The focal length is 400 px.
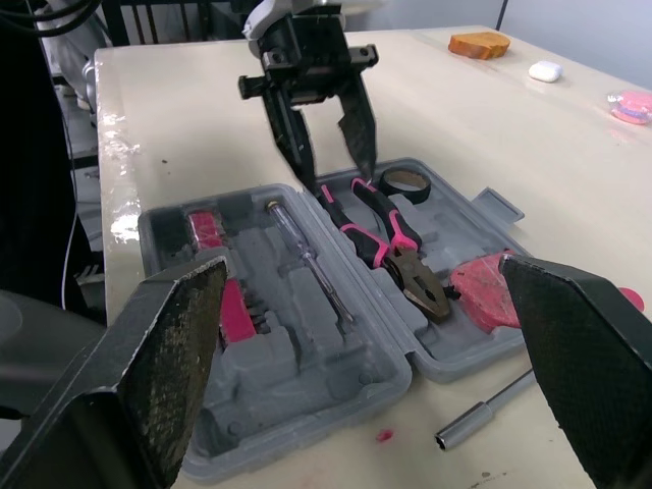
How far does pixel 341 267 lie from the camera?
261mm

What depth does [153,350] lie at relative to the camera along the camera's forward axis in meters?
0.062

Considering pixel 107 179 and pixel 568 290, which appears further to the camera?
pixel 107 179

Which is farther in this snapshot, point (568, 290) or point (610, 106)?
point (610, 106)

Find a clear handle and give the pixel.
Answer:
(305, 250)

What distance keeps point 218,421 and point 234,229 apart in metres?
0.143

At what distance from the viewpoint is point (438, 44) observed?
0.791m

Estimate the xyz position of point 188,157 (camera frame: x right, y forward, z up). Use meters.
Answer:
(-0.137, 0.398, 0.085)

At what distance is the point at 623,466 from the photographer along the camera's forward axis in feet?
0.200

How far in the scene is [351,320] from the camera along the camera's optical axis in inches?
9.39

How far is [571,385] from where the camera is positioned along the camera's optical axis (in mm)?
73

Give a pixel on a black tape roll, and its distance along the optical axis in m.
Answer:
(406, 183), 0.349 m

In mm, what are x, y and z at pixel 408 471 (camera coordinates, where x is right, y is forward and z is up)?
(39, 192, -110)

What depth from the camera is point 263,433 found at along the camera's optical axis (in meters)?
0.185

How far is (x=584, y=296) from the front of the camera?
0.228 feet

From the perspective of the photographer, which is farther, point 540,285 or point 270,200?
point 270,200

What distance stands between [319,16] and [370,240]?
0.145 m

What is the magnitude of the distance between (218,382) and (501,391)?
6.09 inches

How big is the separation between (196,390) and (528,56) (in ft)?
2.975
